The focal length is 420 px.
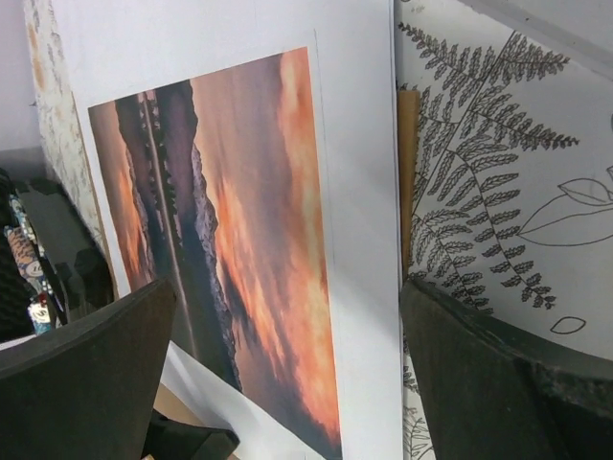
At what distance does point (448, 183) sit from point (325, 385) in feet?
0.403

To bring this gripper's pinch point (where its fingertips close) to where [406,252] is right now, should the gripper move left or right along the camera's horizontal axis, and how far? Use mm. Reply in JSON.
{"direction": "right", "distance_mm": 43}

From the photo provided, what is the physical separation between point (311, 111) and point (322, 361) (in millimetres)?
117

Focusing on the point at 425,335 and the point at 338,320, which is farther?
the point at 338,320

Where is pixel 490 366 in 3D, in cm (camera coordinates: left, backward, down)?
(-3.7, -8.3, 2.7)

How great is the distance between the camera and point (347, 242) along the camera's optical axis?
169mm

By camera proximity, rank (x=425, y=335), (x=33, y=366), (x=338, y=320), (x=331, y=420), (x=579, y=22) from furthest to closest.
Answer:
(x=331, y=420), (x=338, y=320), (x=425, y=335), (x=579, y=22), (x=33, y=366)

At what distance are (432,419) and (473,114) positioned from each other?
87mm

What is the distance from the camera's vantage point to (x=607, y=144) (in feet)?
0.328

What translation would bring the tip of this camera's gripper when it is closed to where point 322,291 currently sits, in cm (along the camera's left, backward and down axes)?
(-1.4, -3.9, 0.8)

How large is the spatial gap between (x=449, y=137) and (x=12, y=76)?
0.566 metres

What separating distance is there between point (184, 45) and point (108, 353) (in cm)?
18.3

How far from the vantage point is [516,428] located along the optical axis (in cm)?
7.3

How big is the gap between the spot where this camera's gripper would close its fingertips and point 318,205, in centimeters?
4.2

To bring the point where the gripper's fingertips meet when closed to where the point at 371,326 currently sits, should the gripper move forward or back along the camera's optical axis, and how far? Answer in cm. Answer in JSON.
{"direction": "forward", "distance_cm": 2.2}

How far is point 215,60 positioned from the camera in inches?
8.03

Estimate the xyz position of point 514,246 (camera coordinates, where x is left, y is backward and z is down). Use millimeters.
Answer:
(-60, -121, 5)

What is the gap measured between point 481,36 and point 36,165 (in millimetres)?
639

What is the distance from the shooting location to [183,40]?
0.221m

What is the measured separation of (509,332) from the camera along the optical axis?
0.092 metres

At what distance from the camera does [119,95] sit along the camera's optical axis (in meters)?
0.306

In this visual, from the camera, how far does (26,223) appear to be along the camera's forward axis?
485mm

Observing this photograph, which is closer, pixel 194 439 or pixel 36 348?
pixel 36 348

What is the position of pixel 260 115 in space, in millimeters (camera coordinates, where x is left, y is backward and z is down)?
(21, -190, -52)

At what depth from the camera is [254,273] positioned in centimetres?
22.7

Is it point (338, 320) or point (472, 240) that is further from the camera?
point (338, 320)

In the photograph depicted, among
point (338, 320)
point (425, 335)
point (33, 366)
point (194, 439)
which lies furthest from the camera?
point (194, 439)
